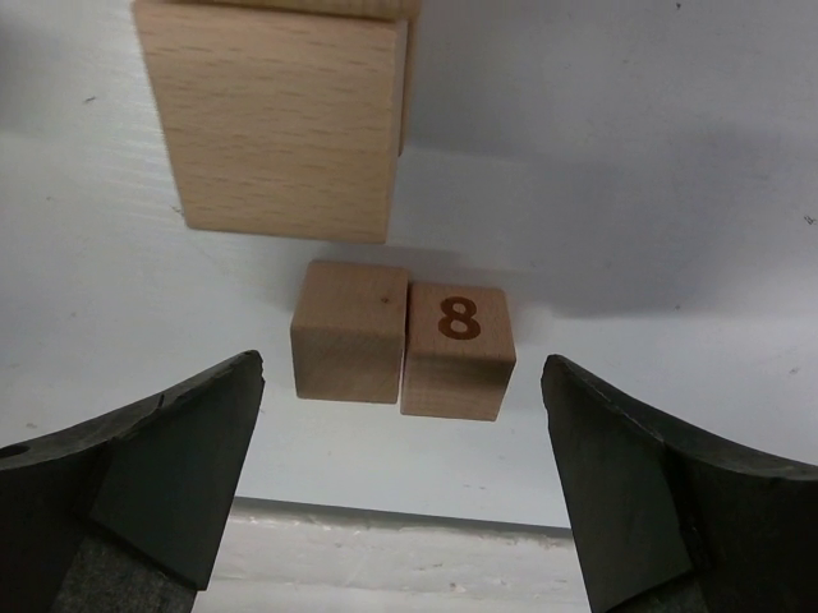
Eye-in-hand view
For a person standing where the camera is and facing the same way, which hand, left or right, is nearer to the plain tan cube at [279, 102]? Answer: Left.
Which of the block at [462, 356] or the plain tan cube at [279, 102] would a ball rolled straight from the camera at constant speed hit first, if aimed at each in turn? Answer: The plain tan cube.
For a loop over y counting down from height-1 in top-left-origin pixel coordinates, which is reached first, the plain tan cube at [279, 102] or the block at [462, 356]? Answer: The block.
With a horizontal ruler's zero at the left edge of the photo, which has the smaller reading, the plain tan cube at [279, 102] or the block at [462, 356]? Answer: The plain tan cube.
